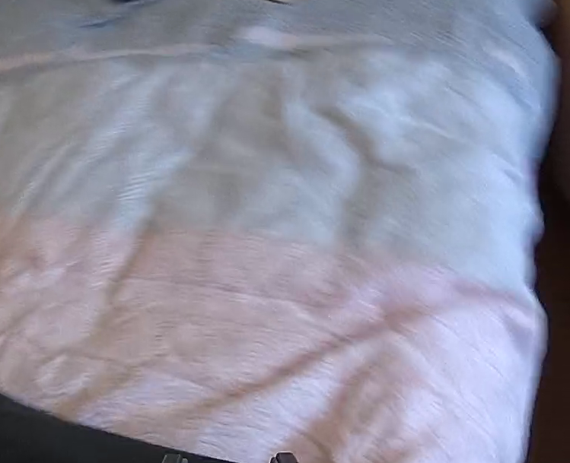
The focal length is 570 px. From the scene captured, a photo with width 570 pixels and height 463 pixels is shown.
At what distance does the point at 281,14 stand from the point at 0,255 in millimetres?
356

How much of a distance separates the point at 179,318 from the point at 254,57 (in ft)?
0.928

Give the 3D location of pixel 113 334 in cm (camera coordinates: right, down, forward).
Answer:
(-9.9, 5.8, 31.5)

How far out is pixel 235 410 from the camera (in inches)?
10.59

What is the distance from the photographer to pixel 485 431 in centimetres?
25.0

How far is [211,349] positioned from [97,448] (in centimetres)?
8.8

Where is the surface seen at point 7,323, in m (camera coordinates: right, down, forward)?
(-0.181, 0.056, 0.339)

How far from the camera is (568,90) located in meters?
0.817

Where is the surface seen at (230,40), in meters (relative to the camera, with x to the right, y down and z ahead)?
(-0.049, -0.190, 0.540)

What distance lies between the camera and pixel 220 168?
40.1 cm

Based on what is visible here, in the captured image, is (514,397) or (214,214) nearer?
(514,397)

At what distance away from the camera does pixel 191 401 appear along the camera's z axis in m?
0.275

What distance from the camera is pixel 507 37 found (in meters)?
0.456

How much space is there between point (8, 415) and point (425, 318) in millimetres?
216

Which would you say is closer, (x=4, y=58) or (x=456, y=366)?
(x=456, y=366)

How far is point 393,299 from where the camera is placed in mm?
299

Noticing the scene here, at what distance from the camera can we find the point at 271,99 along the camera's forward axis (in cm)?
44.6

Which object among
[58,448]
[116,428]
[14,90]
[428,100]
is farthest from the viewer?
[14,90]

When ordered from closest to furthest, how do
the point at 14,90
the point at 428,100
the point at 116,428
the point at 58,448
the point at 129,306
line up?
the point at 58,448 → the point at 116,428 → the point at 129,306 → the point at 428,100 → the point at 14,90

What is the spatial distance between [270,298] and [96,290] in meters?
0.114

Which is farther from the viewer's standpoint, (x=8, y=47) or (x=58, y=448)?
(x=8, y=47)

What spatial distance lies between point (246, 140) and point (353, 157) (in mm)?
85

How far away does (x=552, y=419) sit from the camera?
0.745 m
